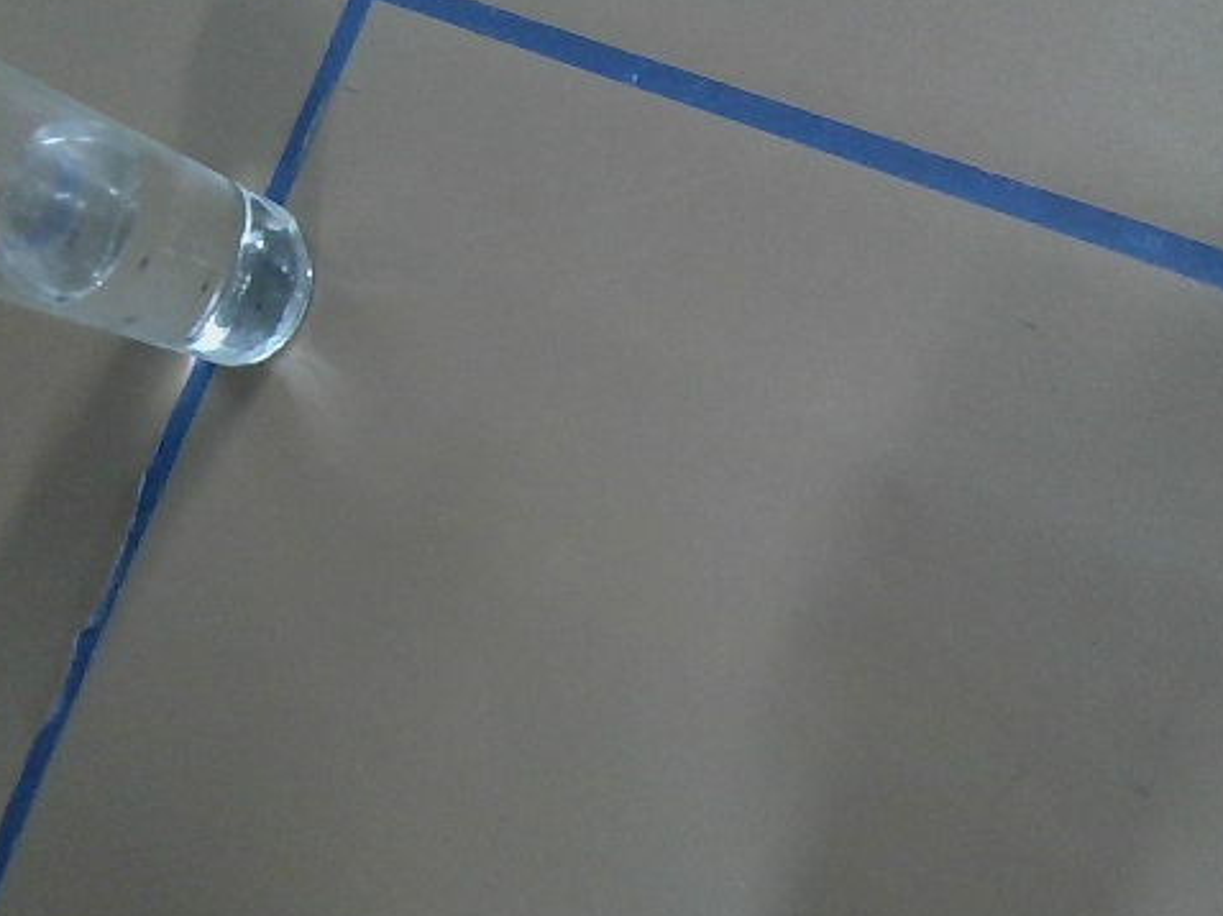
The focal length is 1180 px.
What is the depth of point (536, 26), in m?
0.392
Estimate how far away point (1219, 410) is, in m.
0.320
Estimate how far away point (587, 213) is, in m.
0.380
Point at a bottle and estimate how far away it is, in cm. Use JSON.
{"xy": [65, 216], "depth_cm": 31.7}
